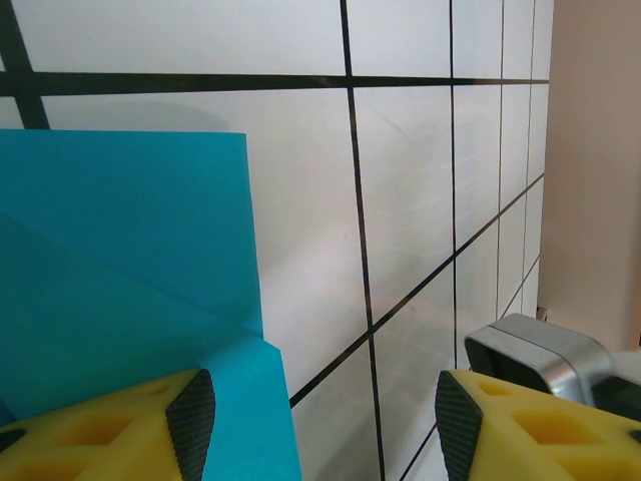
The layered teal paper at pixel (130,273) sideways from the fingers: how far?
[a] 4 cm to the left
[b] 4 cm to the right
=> [a] 4 cm to the left
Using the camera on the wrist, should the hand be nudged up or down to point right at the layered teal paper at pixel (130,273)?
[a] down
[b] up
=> [b] up
